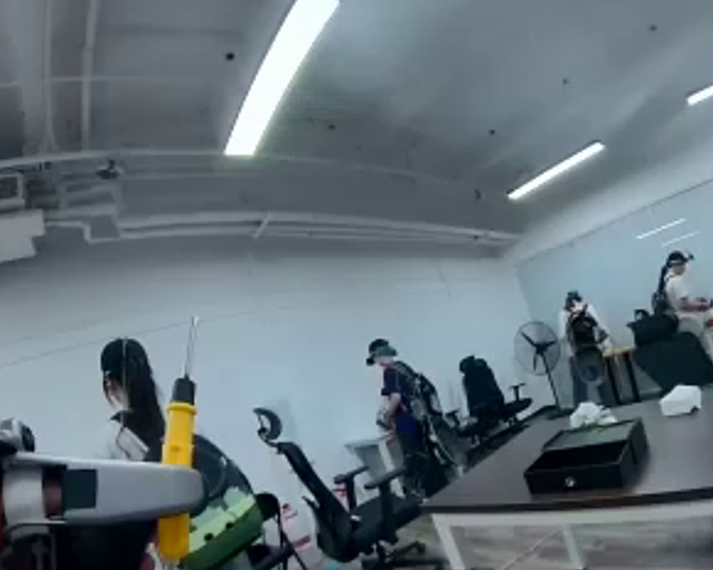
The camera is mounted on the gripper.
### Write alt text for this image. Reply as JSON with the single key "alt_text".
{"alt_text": "Tilted view of a workroom with people wearing backpacks, black office chairs and a dark table, with a yellow-handled screwdriver upright in front"}

### Looking at this photo, what's the depth of point (x=505, y=342)? Reply in plain English.
The camera is 4.97 m from point (x=505, y=342).

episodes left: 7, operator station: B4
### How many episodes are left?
7 episodes

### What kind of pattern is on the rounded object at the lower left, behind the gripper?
It has patches of different shades of green.

### what depth is the screwdriver @ (x=175, y=445) at
Reply in plain English.
Close to 0.23 m.

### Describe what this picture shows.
A gripper and a yellow-handled screwdriver are in the foreground of a tilted view of a white-walled room with several people, office chairs, a fan and a dark-topped table.

### how far away is point (x=330, y=84) from the camera in this shot
Reply in plain English.
That's 3.51 m.

